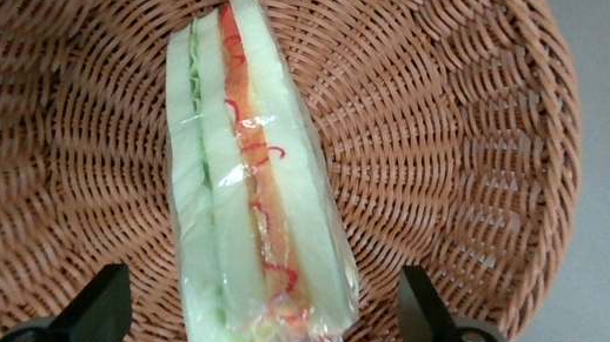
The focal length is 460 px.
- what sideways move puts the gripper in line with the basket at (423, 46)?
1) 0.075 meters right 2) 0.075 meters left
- 1)
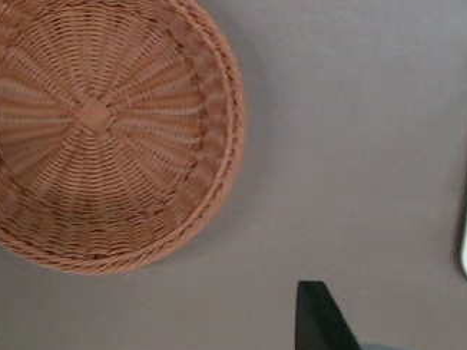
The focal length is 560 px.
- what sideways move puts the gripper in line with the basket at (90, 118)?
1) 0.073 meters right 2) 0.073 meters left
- 2)
